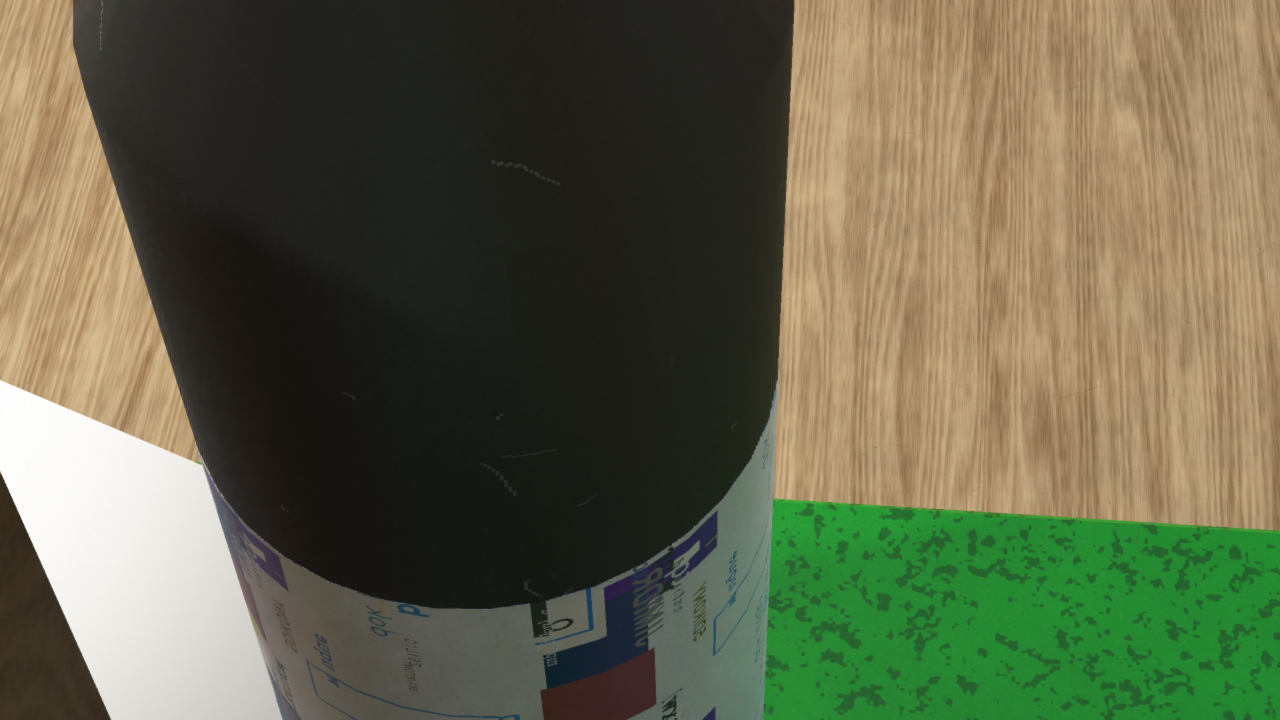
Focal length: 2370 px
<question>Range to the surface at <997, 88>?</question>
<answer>About 1610 millimetres from the camera.</answer>
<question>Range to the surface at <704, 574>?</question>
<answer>About 348 millimetres from the camera.</answer>
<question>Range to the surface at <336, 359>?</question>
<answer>About 281 millimetres from the camera.</answer>
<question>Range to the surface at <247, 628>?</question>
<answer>About 503 millimetres from the camera.</answer>
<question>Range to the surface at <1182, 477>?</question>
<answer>About 1426 millimetres from the camera.</answer>
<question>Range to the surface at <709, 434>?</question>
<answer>About 319 millimetres from the camera.</answer>
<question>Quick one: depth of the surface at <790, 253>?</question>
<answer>It's 1531 millimetres away.</answer>
